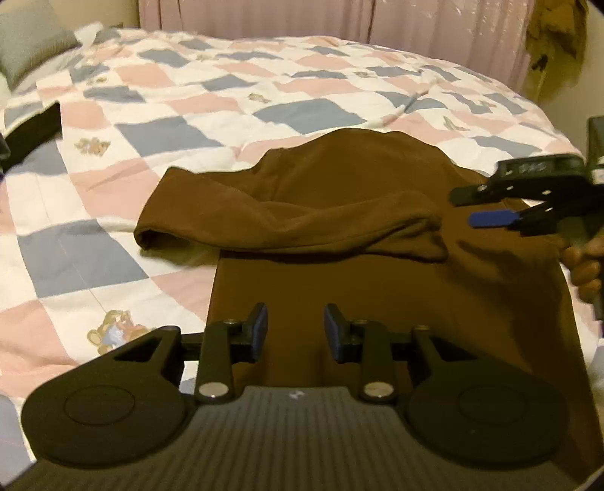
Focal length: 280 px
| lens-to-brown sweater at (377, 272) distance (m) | 0.256 |
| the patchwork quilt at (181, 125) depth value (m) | 0.433 |
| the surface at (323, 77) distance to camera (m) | 0.618 |
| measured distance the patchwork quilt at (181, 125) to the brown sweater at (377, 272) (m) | 0.404 |
